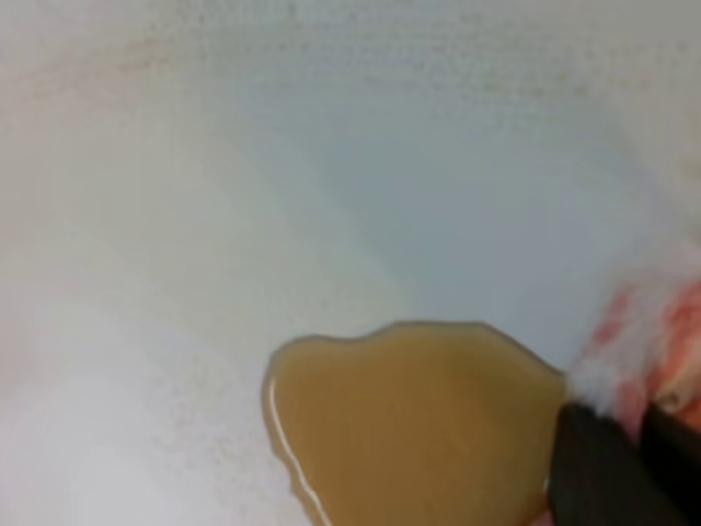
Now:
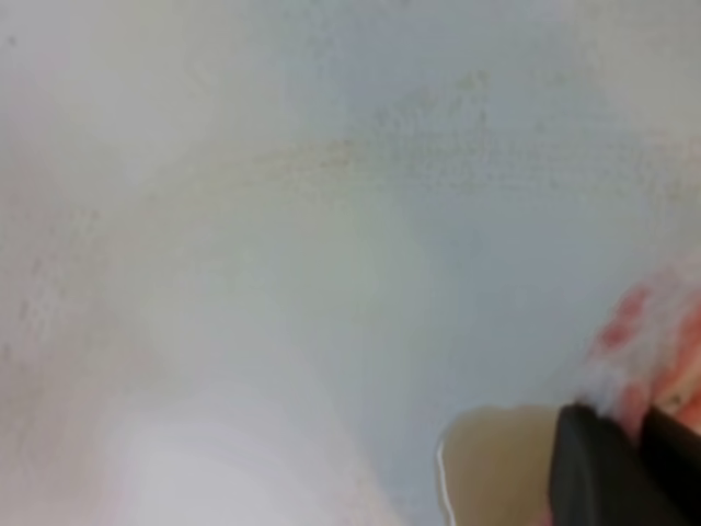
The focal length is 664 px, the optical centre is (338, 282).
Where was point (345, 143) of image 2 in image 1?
[143, 36]
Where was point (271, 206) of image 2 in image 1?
[64, 114]
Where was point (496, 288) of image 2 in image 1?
[314, 198]
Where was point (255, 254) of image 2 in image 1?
[51, 172]
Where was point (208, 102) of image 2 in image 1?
out of view
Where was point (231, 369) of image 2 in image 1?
[32, 306]
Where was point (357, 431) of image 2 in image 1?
[175, 365]
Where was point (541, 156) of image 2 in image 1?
[355, 45]
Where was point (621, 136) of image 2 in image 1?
[436, 20]
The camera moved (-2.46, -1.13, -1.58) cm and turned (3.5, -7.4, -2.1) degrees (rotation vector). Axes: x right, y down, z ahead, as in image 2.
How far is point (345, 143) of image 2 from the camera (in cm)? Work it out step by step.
Same point in image 1: (143, 36)
Lens distortion: small
With the camera's turn undone = (143, 36) rotated by (-3.5, 7.4, 2.1) degrees = (244, 82)
Shift in x = 244 − 345 = -101 px
Pixels from centre = 244 − 338 = -94 px
Depth = (focal length × move right − pixels from centre × move ahead) / shift = (664 × (-2.46) − (-94) × (-1.58)) / (-101) = (-1633.44 − 148.52) / (-101) = -1781.96 / (-101) = 17.6 cm
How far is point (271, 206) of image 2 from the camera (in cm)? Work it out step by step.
Same point in image 1: (64, 114)
Lens distortion: small
With the camera's turn undone = (64, 114) rotated by (-3.5, 7.4, 2.1) degrees = (168, 155)
Shift in x = 168 − 271 = -103 px
Pixels from centre = 168 − 338 = -170 px
Depth = (focal length × move right − pixels from centre × move ahead) / shift = (664 × (-2.46) − (-170) × (-1.58)) / (-103) = (-1633.44 − 268.6) / (-103) = -1902.04 / (-103) = 18.5 cm
